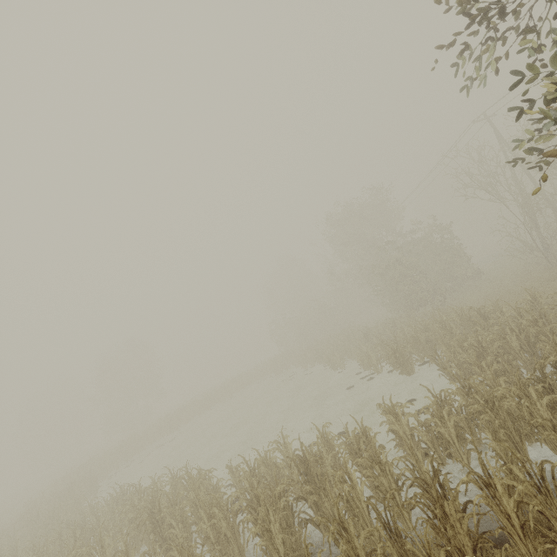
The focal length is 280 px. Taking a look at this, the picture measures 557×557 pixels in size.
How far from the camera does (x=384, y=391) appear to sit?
555 inches

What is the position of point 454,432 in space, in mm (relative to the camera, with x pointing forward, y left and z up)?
(6539, -4138, -3607)

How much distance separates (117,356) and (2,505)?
25.5 meters

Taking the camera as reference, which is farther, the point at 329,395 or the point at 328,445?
the point at 329,395

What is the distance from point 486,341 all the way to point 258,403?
20572mm

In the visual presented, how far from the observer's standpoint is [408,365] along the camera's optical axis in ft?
43.2

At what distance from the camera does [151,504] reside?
911 centimetres

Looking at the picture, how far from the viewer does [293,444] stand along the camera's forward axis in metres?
13.5

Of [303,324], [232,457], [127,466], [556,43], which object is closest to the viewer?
[556,43]

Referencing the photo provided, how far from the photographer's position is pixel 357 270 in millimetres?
34375

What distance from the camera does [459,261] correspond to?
22922 mm

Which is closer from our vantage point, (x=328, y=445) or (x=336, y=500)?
(x=336, y=500)

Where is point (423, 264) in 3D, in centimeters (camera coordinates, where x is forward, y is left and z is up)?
(2491, -1296, 128)

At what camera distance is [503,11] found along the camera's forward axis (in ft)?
12.5

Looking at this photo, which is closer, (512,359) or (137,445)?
(512,359)

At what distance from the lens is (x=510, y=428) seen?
5.88 metres

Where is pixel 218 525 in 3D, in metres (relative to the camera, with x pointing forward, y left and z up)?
(6.96, 1.49, -6.17)

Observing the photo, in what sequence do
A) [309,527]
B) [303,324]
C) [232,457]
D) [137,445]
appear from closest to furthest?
[309,527]
[232,457]
[137,445]
[303,324]

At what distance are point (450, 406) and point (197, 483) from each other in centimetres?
761

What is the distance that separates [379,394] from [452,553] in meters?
10.7
